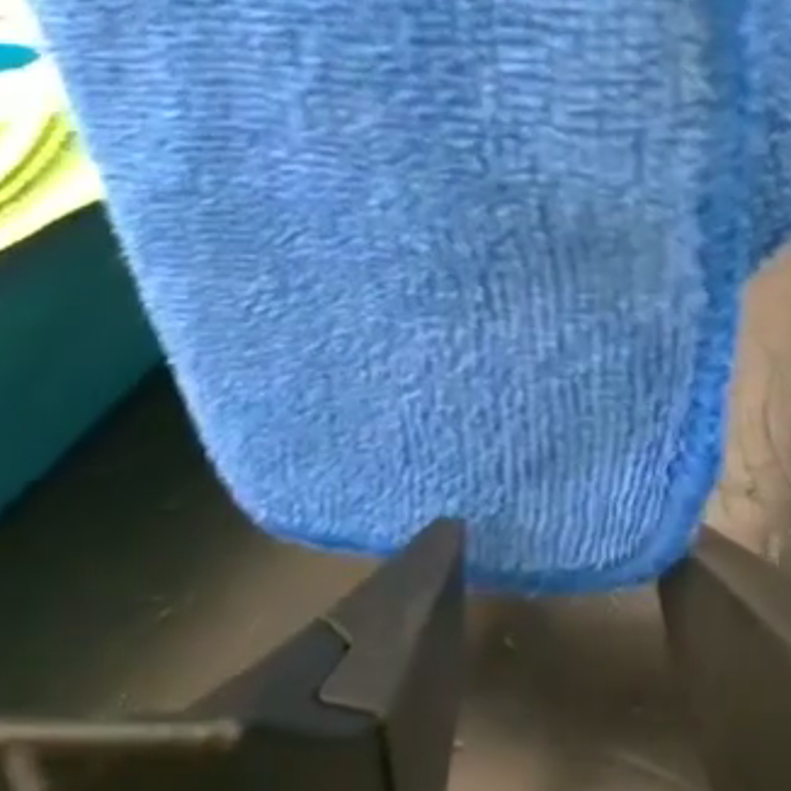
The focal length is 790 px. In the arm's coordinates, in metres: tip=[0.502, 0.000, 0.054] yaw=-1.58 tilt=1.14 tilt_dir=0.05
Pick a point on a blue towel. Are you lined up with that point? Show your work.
Blue towel: pixel (464, 178)
Where the gripper would land, going straight down: (566, 556)
Gap right in the picture ≈ -0.006 m
Gap up in the picture ≈ 0.012 m
Picture right, in the arm's axes = (cos(yaw), sin(yaw)) = (cos(-1.58), sin(-1.58)) = (-0.009, -1.000)
Picture up, in the arm's axes = (-sin(yaw), cos(yaw)) = (1.000, -0.009)
Move = gap right × picture right + gap up × picture up = -0.006 × (-0.009, -1.000) + 0.012 × (1.000, -0.009) = (0.012, 0.006) m
Target = tip + move = (0.502, 0.000) + (0.012, 0.006) = (0.514, 0.006) m
Distance to move = √(0.012² + 0.006²) = 0.013 m
Lined up (within 0.02 m)? 0.013 < 0.02, so yes
